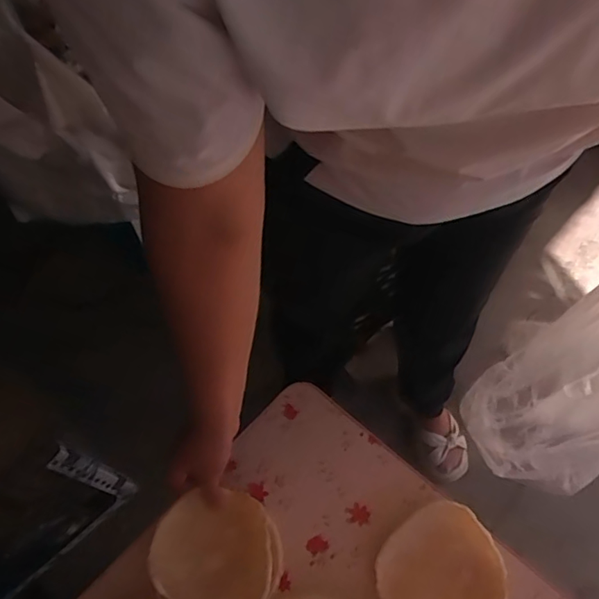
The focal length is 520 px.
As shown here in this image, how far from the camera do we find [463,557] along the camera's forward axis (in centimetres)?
54.0

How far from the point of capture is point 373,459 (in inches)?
24.18

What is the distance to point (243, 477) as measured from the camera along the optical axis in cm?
60.4

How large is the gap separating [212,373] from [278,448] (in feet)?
0.734

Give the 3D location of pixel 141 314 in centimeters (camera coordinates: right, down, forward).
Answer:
(-39.9, 4.1, 131.5)

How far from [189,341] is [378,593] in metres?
0.342

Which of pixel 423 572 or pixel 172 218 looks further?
pixel 423 572

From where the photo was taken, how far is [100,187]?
0.919 m

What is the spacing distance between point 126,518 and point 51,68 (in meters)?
0.823

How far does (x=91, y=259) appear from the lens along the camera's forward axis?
4.549 ft

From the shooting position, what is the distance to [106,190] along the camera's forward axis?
92.9cm

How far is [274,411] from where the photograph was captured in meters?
0.651

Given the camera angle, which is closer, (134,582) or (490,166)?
(490,166)

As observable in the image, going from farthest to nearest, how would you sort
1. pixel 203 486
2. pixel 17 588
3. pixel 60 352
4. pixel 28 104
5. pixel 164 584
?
pixel 60 352, pixel 17 588, pixel 28 104, pixel 203 486, pixel 164 584

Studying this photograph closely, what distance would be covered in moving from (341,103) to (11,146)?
709mm

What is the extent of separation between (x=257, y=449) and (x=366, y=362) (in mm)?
612

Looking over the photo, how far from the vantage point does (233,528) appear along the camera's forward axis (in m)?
0.528

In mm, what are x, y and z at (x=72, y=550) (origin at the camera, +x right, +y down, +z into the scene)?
(-447, 495, 987)

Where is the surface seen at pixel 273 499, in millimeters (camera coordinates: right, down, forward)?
(-31, 236, 594)

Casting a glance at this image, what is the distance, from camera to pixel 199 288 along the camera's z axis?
15.73 inches

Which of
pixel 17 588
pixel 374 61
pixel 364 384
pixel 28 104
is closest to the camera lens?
pixel 374 61

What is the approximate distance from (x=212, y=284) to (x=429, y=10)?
0.241m

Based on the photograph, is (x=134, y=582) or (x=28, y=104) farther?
(x=28, y=104)
